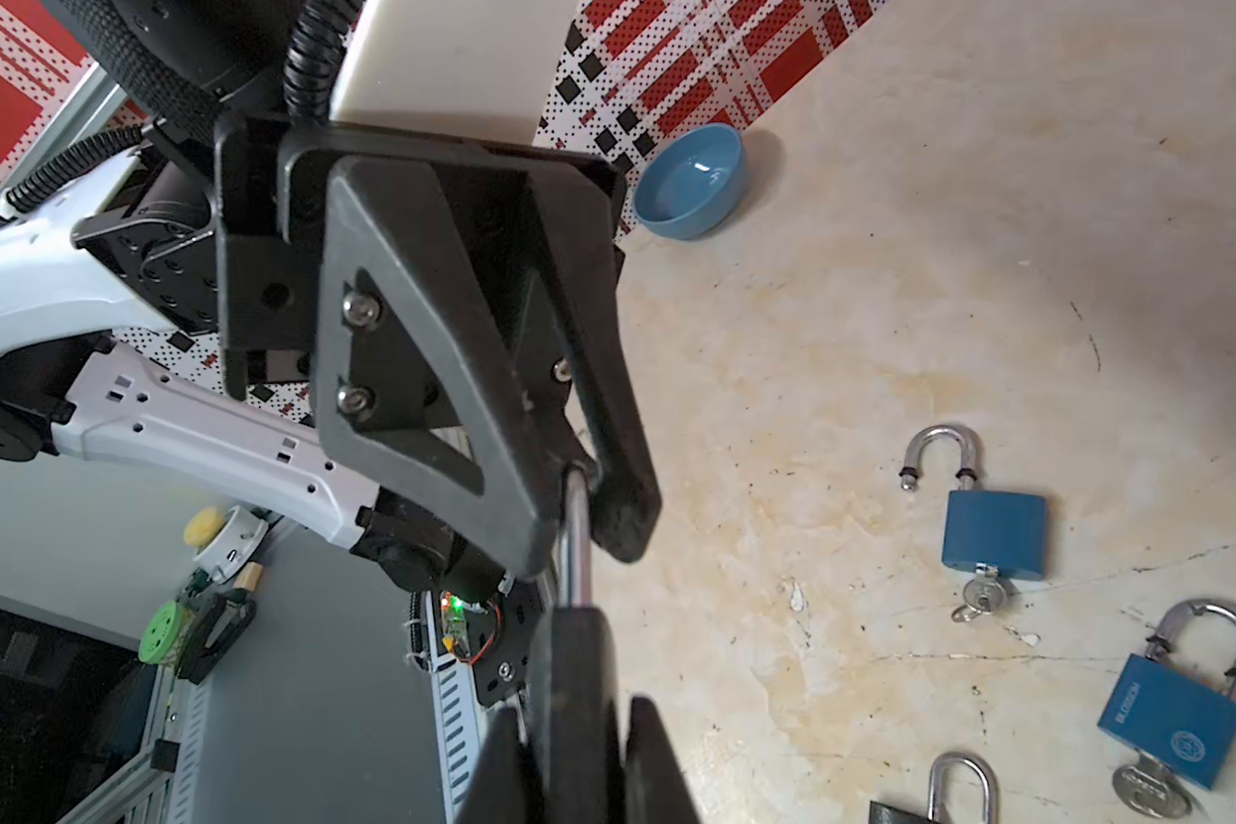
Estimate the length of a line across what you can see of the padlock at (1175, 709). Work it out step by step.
Real size ≈ 8.3 cm
Edges: (1143, 781), (1225, 600)
Apparent size = sqrt((1225 - 1143)^2 + (781 - 600)^2) = 199 px
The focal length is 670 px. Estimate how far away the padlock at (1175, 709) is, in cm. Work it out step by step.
Depth = focal length * real size / apparent size = 670 * 8.3 / 199 = 27.9 cm
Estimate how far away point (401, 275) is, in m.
0.123
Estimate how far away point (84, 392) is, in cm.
40.4
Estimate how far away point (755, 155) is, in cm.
65.2
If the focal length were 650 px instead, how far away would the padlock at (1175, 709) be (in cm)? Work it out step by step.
Depth = focal length * real size / apparent size = 650 * 8.3 / 199 = 27.1 cm
